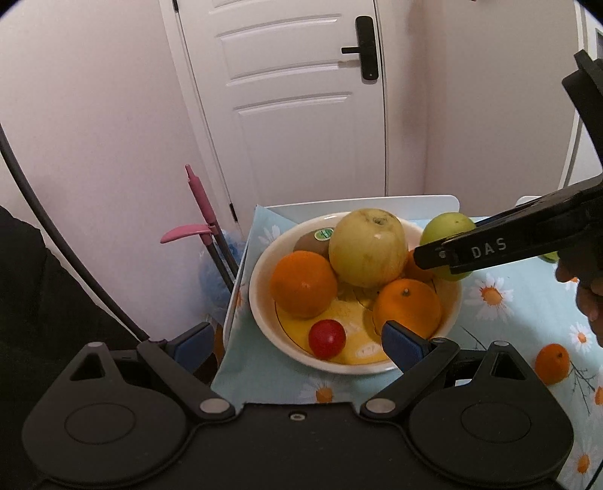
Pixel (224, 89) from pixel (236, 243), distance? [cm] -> Measured point to point, pixel (224, 89) and pixel (236, 243) are 66 cm apart.
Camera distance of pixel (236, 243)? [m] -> Pixel (236, 243) has a depth from the camera of 0.90 m.
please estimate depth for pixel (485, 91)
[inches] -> Pixel (485, 91) has a depth from the camera of 21 in.
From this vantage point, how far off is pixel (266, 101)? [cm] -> Pixel (266, 101) sits 101 cm from the camera.
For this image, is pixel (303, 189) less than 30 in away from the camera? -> no
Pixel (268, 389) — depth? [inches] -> The z-distance from the camera to pixel (268, 389) is 9 in.
